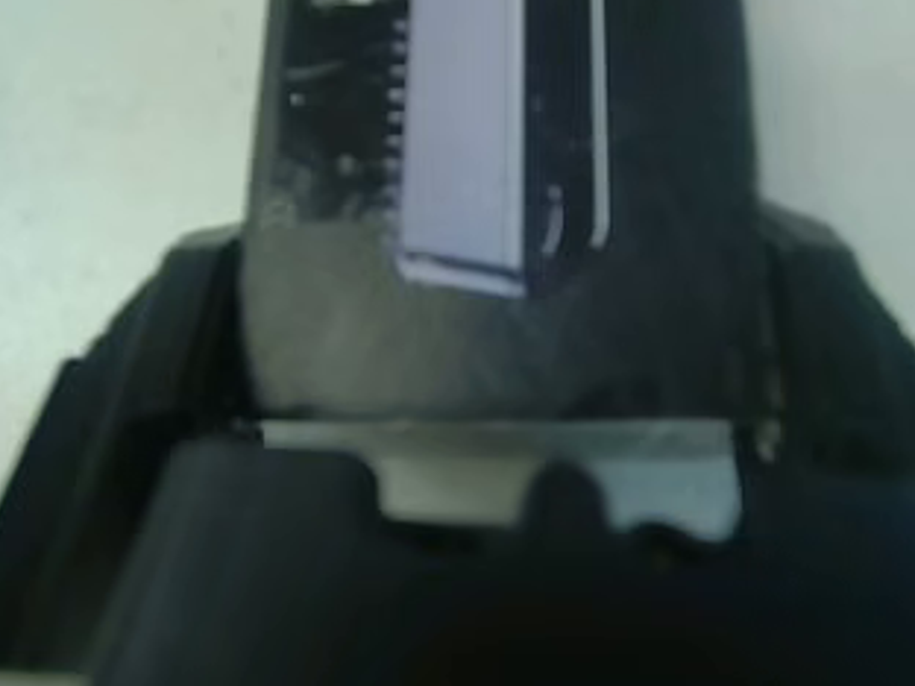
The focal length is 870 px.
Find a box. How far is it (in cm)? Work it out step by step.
Position in the image: (502, 209)
Opposite edges: (271, 14), (740, 14)
Size in pixels = 740 − 271 = 469 px
Real size ≈ 5.4 cm
Depth = focal length × real size / size in pixels = 870 × 5.4 / 469 = 10.0 cm
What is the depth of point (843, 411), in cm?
7.8
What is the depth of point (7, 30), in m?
0.139
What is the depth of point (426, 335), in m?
0.088
